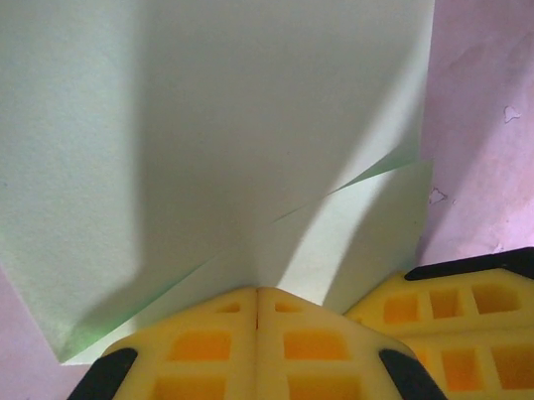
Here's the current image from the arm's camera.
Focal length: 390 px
how much sideways and how much vertical for the gripper to target the paper seen at (159,87)
No need to be exact. left by 1 inch, up by 2 inches
